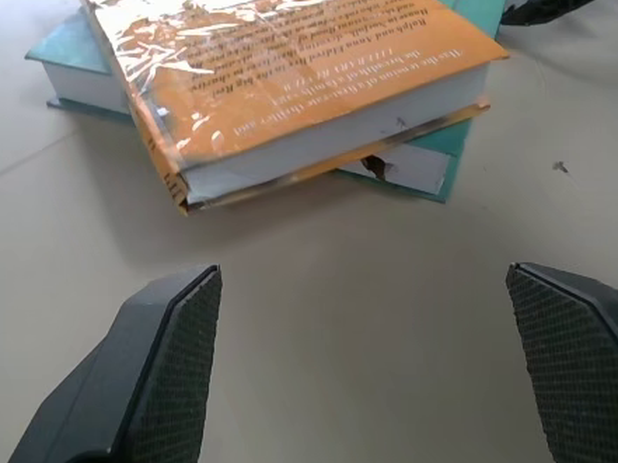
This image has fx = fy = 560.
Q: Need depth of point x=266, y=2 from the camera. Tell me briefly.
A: Measured from the camera, point x=266, y=2 is 287 mm away.
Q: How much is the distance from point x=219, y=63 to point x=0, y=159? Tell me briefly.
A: The actual distance between point x=219, y=63 and point x=0, y=159 is close to 137 mm.
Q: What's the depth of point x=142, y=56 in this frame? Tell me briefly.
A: Point x=142, y=56 lies at roughly 259 mm from the camera.
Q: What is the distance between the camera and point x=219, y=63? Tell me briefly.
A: Seen from the camera, point x=219, y=63 lies at a depth of 253 mm.
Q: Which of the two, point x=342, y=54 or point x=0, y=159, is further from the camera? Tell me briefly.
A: When point x=342, y=54 and point x=0, y=159 are compared by camera distance, the farther is point x=0, y=159.
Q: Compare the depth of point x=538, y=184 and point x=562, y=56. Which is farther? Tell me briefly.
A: Of point x=538, y=184 and point x=562, y=56, the more remote from the camera is point x=562, y=56.
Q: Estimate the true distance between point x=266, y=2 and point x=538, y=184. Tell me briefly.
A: The actual distance between point x=266, y=2 and point x=538, y=184 is close to 166 mm.
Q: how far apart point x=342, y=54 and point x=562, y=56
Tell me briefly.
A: The 3D distance between point x=342, y=54 and point x=562, y=56 comes to 163 mm.
